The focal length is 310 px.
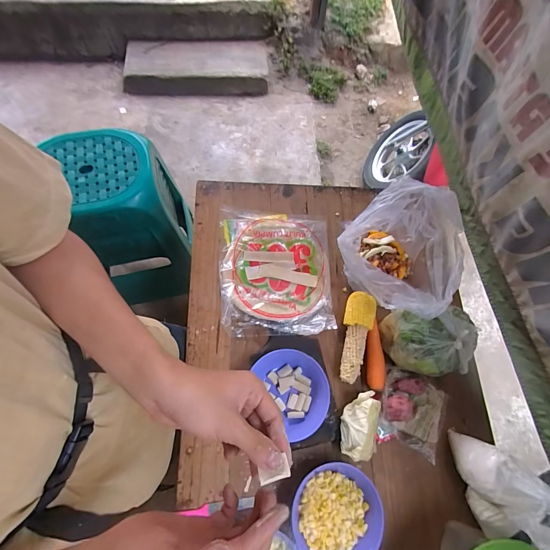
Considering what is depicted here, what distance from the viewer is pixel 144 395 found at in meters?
0.267

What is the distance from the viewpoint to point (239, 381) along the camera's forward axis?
280 mm

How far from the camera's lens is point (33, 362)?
25.1 cm

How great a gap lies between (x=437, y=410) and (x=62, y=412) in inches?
25.16

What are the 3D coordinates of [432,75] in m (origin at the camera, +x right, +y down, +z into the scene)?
(0.598, -0.757, 1.183)

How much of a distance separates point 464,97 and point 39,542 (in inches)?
54.79

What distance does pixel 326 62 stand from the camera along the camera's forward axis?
215.2 centimetres

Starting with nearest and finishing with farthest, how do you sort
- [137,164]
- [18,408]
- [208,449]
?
1. [18,408]
2. [208,449]
3. [137,164]

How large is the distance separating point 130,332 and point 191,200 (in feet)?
5.015

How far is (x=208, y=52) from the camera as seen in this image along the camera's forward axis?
1978mm

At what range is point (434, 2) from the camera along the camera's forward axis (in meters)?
1.139

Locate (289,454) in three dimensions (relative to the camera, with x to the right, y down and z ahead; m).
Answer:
(0.012, 0.157, 0.272)

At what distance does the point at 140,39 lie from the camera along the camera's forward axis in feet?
6.588

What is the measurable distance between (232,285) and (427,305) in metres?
0.360

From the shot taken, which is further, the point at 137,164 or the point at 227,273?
the point at 137,164

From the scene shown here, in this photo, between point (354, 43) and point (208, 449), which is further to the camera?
point (354, 43)

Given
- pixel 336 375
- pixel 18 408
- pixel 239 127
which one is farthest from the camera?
pixel 239 127

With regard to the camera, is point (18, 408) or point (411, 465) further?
point (411, 465)

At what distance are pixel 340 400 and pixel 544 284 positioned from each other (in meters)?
0.704

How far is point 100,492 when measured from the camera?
1.149ft

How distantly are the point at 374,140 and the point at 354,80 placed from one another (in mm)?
493

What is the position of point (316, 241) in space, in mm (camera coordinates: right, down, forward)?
(93, -74, 694)

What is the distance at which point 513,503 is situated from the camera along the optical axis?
0.486 meters
